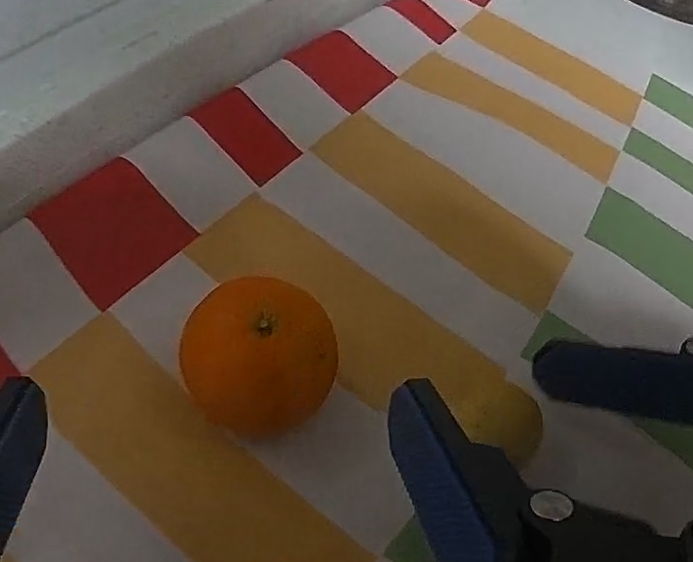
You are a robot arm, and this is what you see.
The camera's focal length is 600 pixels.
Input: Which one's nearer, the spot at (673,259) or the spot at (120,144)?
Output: the spot at (120,144)
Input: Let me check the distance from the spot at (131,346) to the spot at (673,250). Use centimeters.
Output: 21.8cm
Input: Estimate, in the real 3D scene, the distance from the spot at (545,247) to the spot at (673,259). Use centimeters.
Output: 6.5cm
